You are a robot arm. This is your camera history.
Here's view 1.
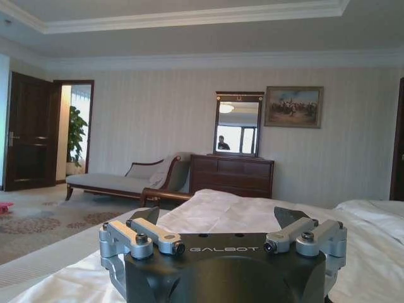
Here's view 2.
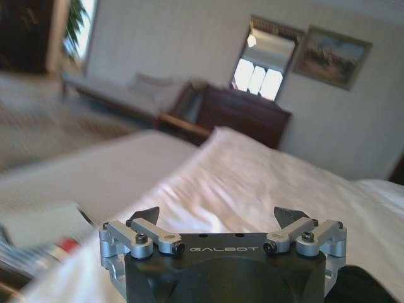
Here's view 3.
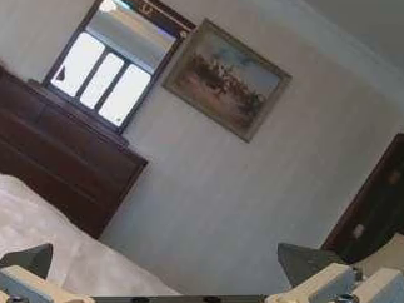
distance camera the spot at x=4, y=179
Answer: 164 cm.
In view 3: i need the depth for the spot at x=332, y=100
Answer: 389 cm.
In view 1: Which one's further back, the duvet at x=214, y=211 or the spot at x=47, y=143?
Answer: The spot at x=47, y=143.
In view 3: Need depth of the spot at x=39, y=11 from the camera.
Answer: 342 cm.
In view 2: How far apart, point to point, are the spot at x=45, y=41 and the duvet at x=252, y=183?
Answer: 468 cm.
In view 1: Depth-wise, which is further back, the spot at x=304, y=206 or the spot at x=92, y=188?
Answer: The spot at x=92, y=188.
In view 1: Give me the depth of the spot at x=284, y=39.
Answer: 321 cm.
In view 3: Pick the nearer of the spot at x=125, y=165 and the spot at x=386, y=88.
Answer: The spot at x=125, y=165.
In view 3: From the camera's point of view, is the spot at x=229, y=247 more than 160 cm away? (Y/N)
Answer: Y.
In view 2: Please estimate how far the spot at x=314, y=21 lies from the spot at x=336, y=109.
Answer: 117 cm.
